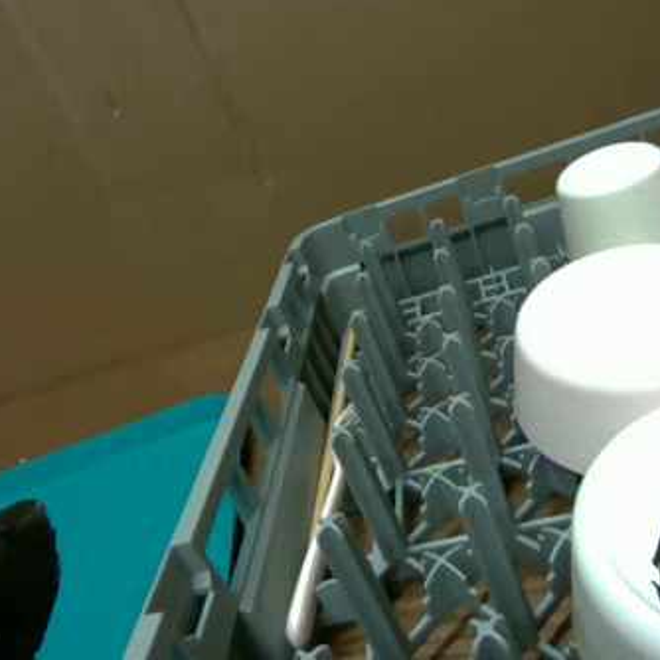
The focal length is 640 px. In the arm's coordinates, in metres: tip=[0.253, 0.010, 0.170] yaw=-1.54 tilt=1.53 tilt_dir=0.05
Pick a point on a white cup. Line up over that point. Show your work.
White cup: at (647, 330)
Spot straight below the gripper: below the image
Error right in the image ~ 0.089 m
Error up in the image ~ 0.153 m
Image right, in the arm's axes = (cos(yaw), sin(yaw)) = (cos(-1.54), sin(-1.54)) = (0.031, -1.000)
Image up, in the arm's axes = (-sin(yaw), cos(yaw)) = (1.000, 0.031)
Move = error right * image right + error up * image up = 0.089 * (0.031, -1.000) + 0.153 * (1.000, 0.031) = (0.156, -0.084) m
Target = tip + move = (0.253, 0.010) + (0.156, -0.084) = (0.409, -0.074) m
Distance to move = sqrt(0.156**2 + (-0.084)**2) = 0.177 m
Lined up already (within 0.02 m)? 0.177 >= 0.02, so no
